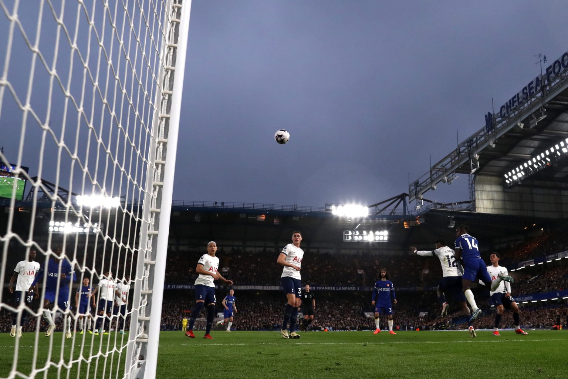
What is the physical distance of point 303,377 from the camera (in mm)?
3822

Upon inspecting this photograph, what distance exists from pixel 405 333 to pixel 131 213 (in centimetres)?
1231

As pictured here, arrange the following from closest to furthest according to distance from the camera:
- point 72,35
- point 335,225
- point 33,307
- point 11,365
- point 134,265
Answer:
point 72,35
point 11,365
point 134,265
point 33,307
point 335,225

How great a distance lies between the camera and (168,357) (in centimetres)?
526

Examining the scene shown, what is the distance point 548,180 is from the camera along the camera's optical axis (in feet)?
115

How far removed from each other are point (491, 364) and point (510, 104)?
2731 centimetres

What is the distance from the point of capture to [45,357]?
520cm

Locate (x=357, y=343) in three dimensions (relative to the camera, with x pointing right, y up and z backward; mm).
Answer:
(1293, -2727, -7785)

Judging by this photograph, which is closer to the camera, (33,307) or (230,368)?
(230,368)

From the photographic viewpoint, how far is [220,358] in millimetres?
5277

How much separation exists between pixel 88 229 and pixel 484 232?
144ft

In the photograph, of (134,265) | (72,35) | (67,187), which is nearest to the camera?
(72,35)

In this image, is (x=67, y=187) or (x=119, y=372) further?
(x=119, y=372)

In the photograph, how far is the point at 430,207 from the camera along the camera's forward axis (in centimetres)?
3719

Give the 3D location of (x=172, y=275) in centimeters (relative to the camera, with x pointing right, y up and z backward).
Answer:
(-956, -734, -3769)

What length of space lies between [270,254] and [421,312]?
15.0 m

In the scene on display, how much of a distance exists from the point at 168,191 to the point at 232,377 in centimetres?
173

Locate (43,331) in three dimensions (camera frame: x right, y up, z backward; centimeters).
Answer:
(-1282, -754, -2344)

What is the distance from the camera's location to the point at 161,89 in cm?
364

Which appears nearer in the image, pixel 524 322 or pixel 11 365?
pixel 11 365

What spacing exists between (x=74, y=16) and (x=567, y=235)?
40.0m

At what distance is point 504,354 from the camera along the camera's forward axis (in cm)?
562

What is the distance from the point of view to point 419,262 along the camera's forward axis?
4316cm
